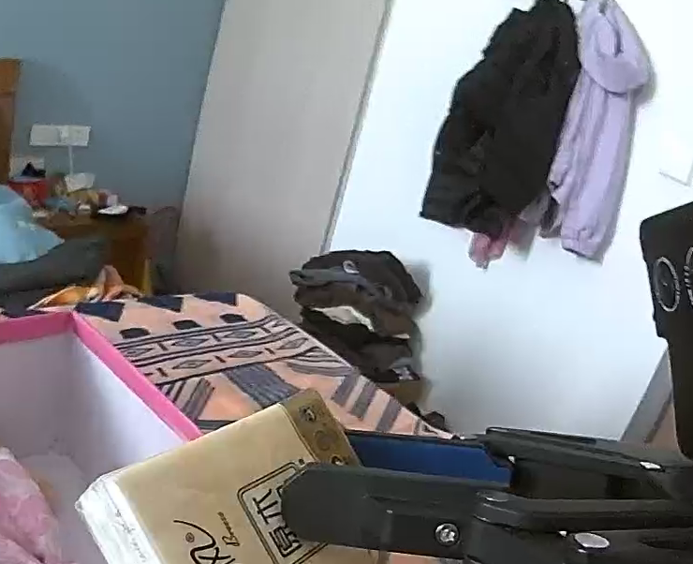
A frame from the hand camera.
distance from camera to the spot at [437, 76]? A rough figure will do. 6 ft
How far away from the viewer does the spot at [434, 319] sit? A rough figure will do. 6 ft
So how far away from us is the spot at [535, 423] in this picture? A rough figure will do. 5 ft
